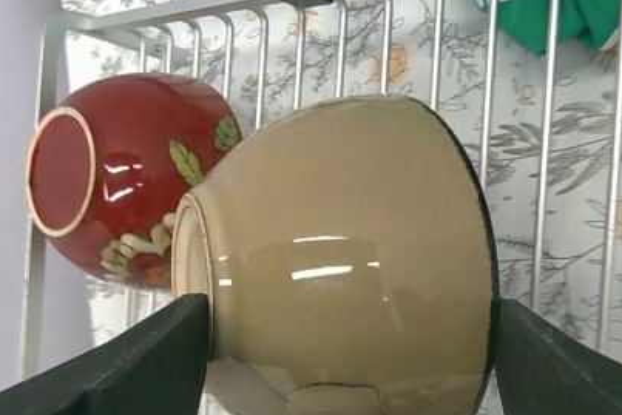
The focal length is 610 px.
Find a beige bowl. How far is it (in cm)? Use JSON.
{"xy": [334, 241], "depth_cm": 13.6}
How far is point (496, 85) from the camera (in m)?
0.271
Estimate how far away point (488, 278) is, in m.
0.139
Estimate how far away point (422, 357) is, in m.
0.137
